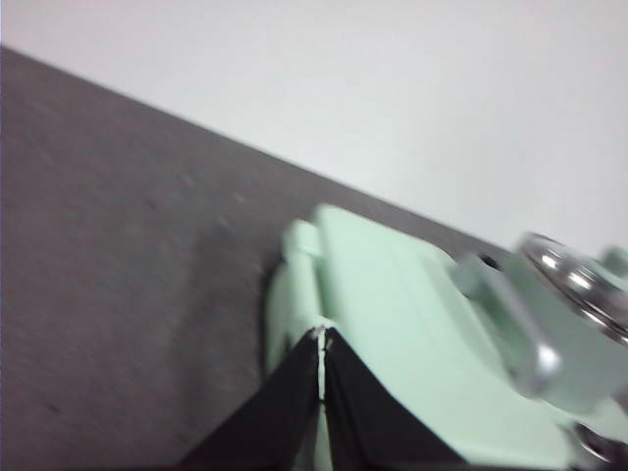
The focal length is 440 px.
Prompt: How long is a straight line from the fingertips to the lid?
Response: 37.5 cm

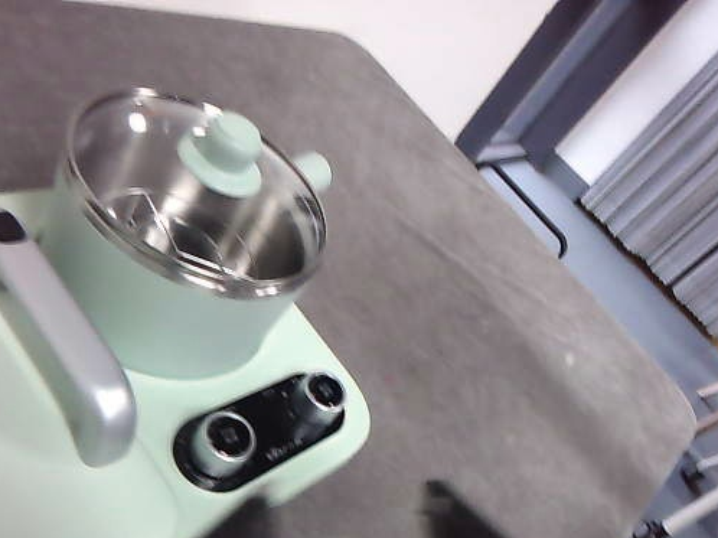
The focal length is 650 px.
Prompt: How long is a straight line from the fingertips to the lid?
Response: 30.2 cm

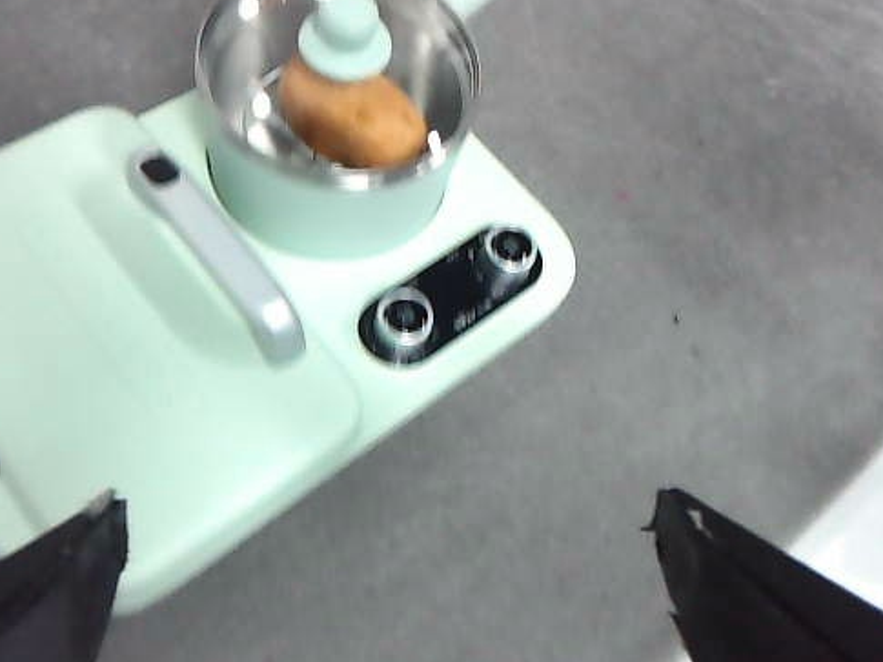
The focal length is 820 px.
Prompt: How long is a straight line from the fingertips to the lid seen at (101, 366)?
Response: 33.4 cm

